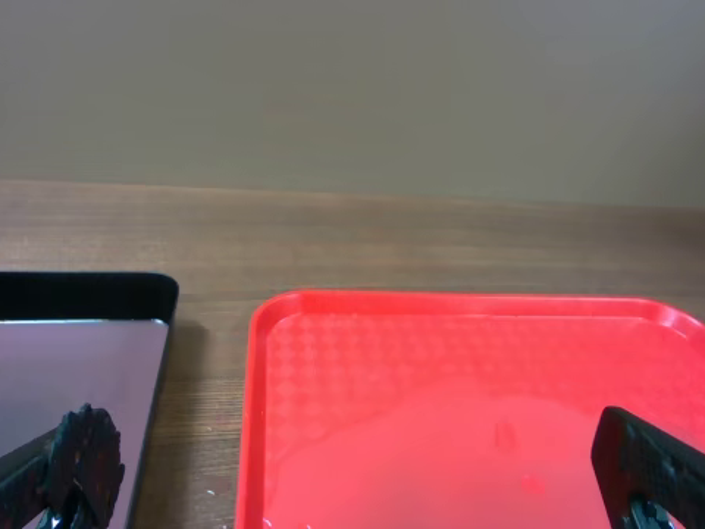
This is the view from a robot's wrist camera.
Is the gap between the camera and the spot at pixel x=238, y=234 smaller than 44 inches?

yes

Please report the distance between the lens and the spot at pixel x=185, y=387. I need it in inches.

around 12.6 inches

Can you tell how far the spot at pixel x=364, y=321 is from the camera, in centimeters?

around 39.8 centimeters

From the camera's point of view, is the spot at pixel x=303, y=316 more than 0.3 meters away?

yes

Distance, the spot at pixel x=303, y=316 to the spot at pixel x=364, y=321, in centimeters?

around 5.1 centimeters

